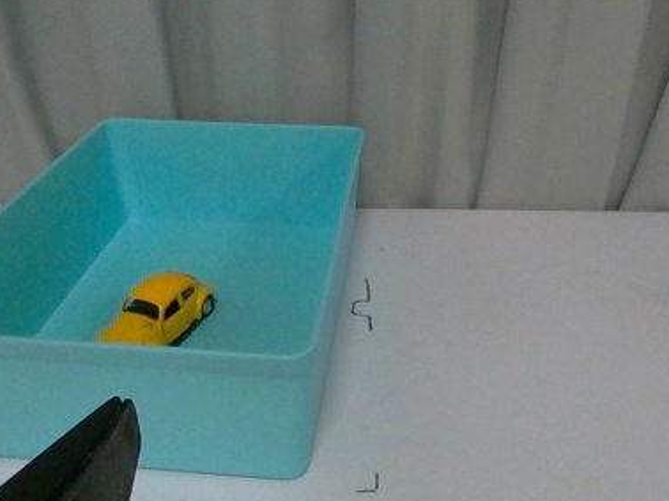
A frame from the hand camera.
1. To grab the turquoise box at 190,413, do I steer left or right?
The answer is left.
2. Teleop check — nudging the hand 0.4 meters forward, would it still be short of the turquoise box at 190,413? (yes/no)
no
